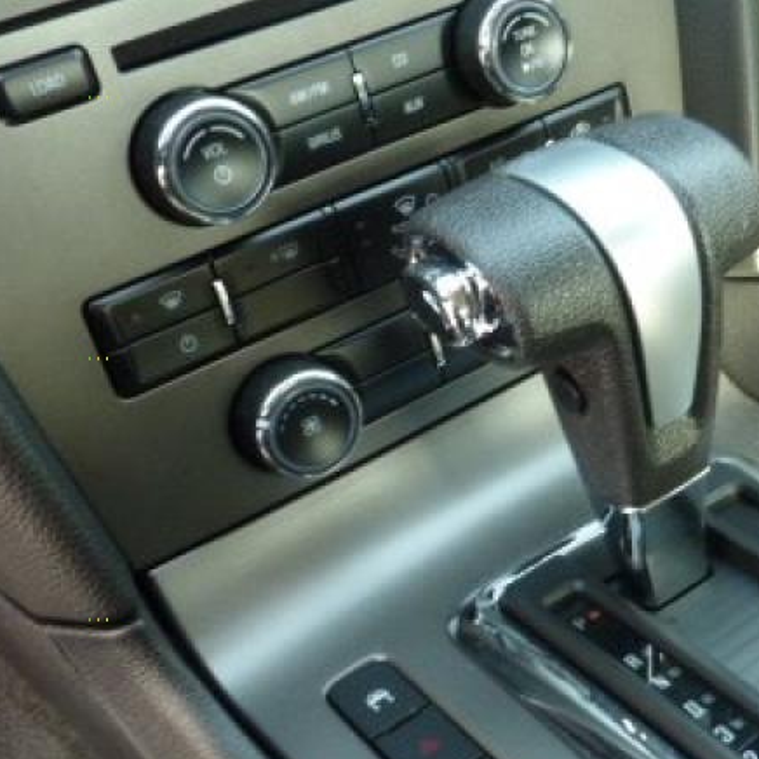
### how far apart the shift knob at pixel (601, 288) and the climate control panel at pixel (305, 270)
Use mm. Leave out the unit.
117

